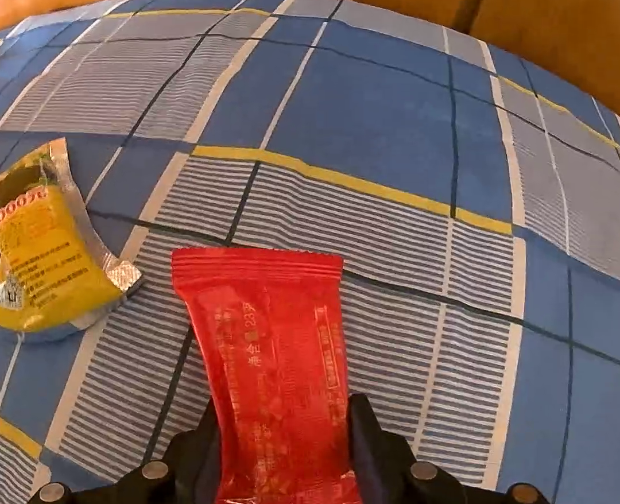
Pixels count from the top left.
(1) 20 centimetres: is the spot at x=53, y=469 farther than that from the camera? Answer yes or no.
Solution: no
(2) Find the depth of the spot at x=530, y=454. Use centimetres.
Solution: 10.9 centimetres
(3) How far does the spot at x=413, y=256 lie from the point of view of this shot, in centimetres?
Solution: 14.5 centimetres
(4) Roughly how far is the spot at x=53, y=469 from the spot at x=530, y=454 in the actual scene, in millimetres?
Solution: 195 millimetres
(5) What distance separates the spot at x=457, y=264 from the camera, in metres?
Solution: 0.145 metres
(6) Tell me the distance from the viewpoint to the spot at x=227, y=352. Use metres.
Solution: 0.102 metres
